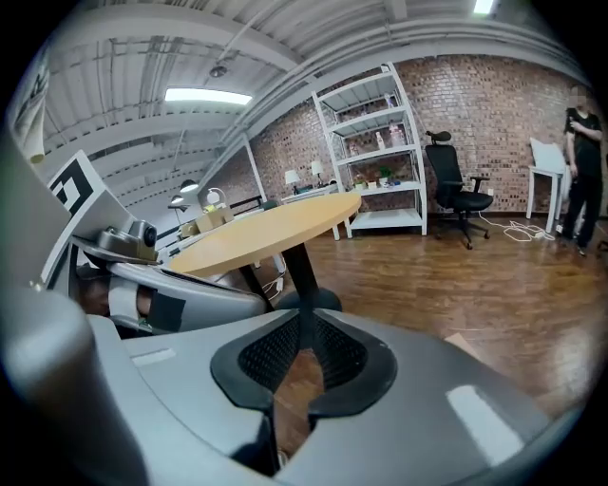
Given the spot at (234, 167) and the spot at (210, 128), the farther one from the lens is the spot at (234, 167).
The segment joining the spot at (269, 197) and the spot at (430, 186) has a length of 3.24 m.
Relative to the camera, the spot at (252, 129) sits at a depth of 2.73 m.
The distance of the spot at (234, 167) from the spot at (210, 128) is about 1.53 m.
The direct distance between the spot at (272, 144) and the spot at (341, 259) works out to 2.75 m.
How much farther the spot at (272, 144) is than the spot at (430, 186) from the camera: 1.10 m.
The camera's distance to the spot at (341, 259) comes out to 1.53 m.
